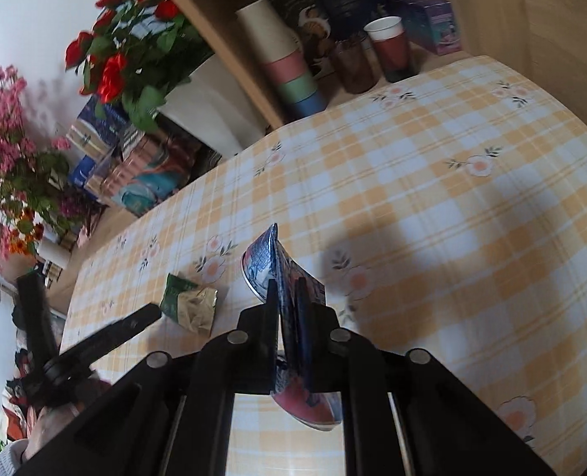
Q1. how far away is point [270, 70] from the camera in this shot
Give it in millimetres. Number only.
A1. 343

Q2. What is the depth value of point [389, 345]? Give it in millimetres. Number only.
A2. 169

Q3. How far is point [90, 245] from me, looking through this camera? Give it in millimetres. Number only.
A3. 782

